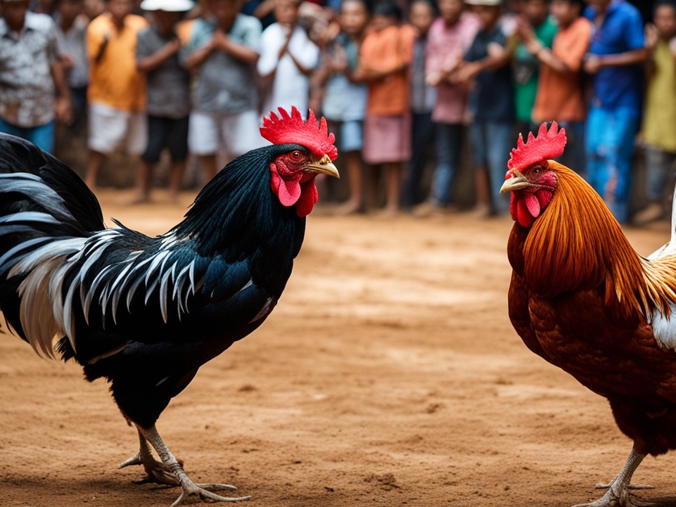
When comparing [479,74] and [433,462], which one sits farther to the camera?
[479,74]

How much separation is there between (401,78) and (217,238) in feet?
24.3

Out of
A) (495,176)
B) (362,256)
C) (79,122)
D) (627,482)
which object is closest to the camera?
(627,482)

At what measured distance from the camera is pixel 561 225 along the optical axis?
146 inches

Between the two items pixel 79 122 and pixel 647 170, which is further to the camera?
pixel 79 122

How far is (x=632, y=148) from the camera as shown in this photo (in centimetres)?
1012

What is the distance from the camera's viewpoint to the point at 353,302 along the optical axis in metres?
7.76

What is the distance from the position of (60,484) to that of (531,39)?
7.49m

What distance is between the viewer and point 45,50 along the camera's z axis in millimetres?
9751

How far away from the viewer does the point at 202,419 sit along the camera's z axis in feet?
16.9

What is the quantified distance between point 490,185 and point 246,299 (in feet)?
25.6

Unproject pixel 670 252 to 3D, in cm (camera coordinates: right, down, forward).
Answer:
(138, -1, 411)

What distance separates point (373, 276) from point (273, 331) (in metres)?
1.90

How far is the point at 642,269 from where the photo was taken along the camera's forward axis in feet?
12.5

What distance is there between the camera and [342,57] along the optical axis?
11.0 metres

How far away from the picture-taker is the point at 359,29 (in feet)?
36.4

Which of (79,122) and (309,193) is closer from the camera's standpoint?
(309,193)

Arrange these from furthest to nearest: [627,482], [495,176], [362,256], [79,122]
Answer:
[79,122] → [495,176] → [362,256] → [627,482]

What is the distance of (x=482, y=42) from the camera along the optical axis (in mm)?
10729

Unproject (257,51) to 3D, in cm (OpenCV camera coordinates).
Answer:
(-87, -220, 1090)

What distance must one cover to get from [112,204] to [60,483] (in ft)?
25.3

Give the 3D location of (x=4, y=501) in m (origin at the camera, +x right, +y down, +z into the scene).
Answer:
(-1.33, 0.99, 4.04)

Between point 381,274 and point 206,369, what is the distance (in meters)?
2.94
